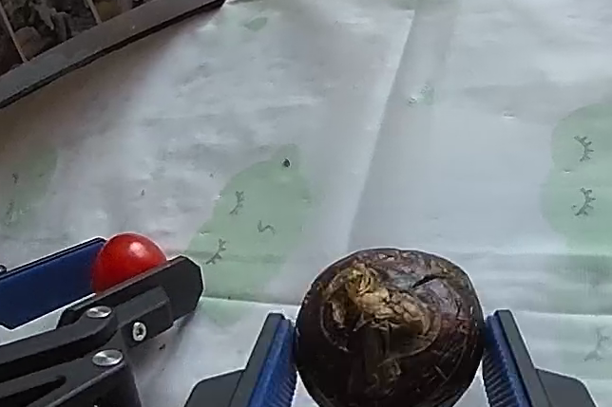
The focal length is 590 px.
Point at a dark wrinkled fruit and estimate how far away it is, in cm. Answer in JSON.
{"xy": [386, 334], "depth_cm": 10.8}
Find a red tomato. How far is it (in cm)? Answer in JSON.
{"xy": [122, 257], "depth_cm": 17.6}
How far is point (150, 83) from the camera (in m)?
0.287
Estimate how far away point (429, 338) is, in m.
0.109
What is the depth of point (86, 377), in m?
0.104
